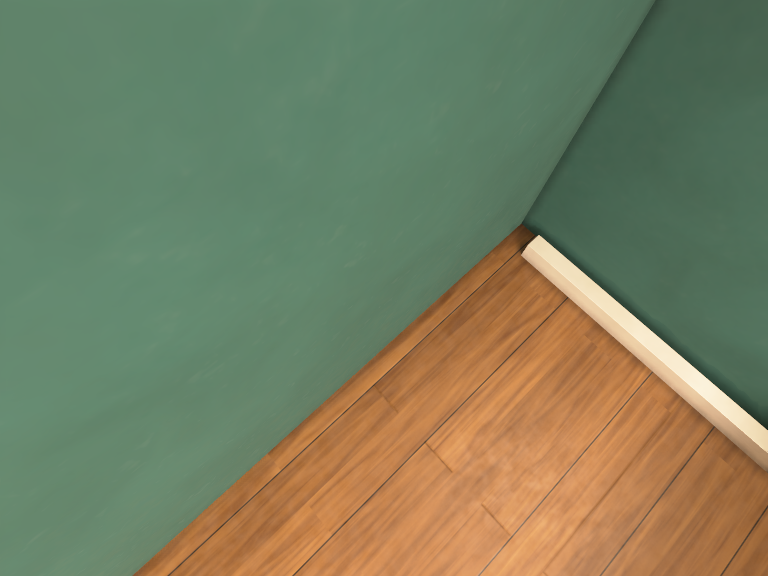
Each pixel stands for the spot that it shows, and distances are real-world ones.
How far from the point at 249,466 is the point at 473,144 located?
1306mm

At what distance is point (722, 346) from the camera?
1597mm

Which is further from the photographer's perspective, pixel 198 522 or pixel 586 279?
pixel 586 279

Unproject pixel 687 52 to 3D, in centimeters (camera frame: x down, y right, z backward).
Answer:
(-55.4, 71.4, -108.0)

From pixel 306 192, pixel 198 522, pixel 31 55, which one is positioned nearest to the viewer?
pixel 31 55

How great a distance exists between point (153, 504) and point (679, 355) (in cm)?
178.5

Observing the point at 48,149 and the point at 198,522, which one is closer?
the point at 48,149

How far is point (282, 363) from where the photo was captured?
3.350 ft

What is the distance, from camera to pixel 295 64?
16.35 inches

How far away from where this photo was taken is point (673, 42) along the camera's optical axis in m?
1.089

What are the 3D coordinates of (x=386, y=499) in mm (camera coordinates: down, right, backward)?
(739, 9, -1606)

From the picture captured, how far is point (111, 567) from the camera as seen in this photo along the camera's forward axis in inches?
48.70

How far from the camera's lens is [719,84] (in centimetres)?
107.3

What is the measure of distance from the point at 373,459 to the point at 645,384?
1082 mm

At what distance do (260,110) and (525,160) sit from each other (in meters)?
1.001

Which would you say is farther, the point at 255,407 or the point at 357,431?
the point at 357,431

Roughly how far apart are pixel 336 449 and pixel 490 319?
0.781 metres

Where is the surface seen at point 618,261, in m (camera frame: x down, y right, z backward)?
(-0.099, 0.875, -1.714)

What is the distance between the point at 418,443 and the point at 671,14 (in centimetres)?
144.9

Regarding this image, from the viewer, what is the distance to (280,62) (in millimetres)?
401

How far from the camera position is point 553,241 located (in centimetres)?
193.2

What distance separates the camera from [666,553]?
5.127ft

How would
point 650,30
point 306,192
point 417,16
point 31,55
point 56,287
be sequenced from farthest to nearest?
point 650,30 → point 306,192 → point 417,16 → point 56,287 → point 31,55
